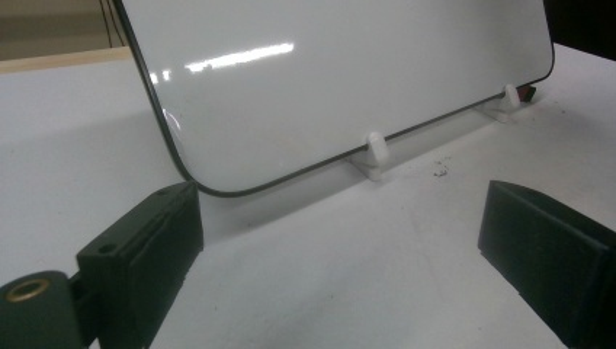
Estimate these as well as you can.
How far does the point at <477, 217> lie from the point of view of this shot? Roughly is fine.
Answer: 21 centimeters.
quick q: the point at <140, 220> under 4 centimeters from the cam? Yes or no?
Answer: No.
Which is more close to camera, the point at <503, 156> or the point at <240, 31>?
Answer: The point at <240, 31>.
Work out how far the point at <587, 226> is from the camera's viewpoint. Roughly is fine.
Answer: 7 centimeters.
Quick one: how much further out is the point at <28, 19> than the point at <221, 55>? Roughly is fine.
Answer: 86 centimeters.
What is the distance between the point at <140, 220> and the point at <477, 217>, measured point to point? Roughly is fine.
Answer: 21 centimeters.
